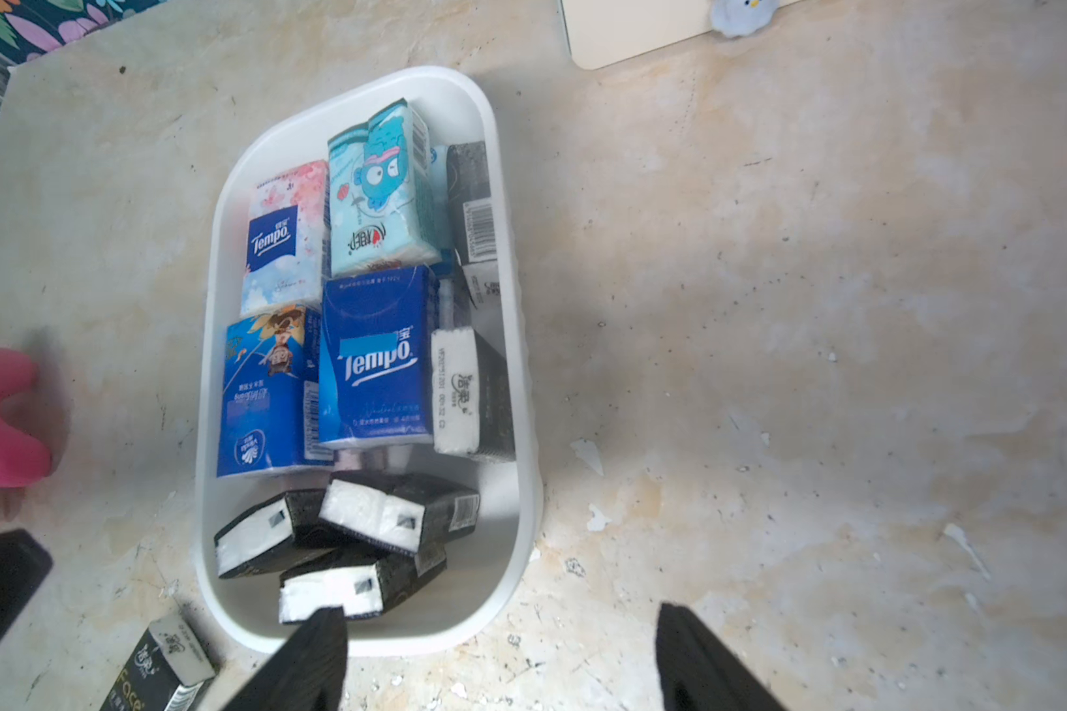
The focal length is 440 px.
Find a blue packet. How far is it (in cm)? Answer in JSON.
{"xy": [269, 411], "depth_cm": 20.1}
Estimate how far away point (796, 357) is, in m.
0.195
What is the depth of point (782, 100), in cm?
21.8
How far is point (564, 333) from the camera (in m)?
0.231
